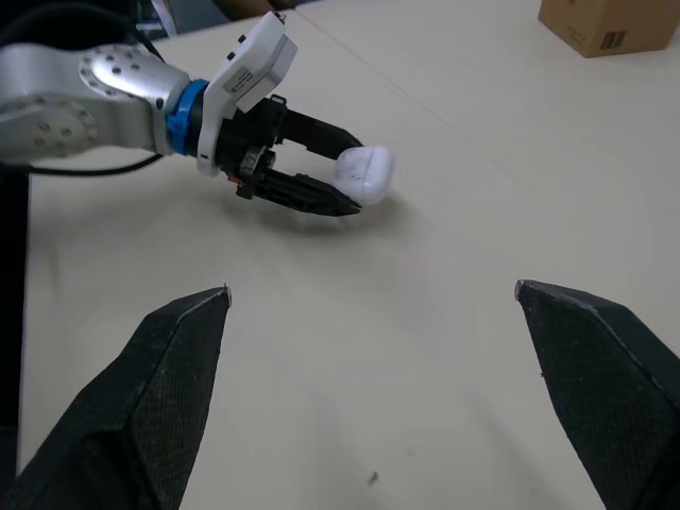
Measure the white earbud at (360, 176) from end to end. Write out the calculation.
Actual span ≈ 4.2 cm
Edge pixels: (333, 176), (391, 176)
Span in the image = 391 − 333 = 58 px
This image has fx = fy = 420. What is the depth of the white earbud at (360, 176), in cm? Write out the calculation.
Depth = focal length × actual span ÷ span in the image = 420 × 4.2 ÷ 58 = 30.4 cm
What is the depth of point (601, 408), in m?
0.071
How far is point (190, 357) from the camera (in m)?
0.076
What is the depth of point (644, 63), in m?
0.467
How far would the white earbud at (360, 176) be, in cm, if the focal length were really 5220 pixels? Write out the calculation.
Depth = focal length × actual span ÷ span in the image = 5220 × 4.2 ÷ 58 = 378.0 cm
